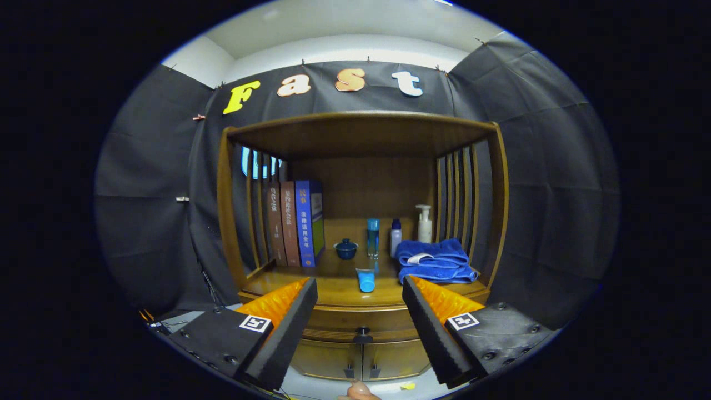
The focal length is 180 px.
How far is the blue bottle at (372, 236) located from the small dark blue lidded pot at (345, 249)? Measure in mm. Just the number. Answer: 91
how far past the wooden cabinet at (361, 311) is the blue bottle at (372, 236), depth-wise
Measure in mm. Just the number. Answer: 252
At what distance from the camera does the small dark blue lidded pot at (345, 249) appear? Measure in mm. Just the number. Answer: 527
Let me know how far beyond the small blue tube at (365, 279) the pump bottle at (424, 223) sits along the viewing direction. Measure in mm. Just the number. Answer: 164
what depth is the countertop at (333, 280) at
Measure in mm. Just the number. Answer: 398
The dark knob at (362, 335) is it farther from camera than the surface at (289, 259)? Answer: no
